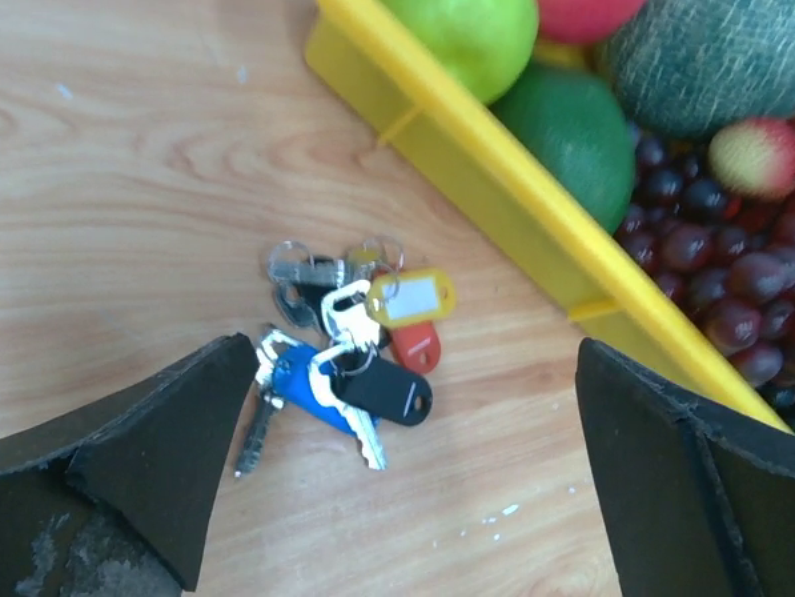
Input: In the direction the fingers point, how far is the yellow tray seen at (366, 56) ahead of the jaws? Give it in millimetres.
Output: I'd say 120 mm.
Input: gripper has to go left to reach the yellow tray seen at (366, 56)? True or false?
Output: True.
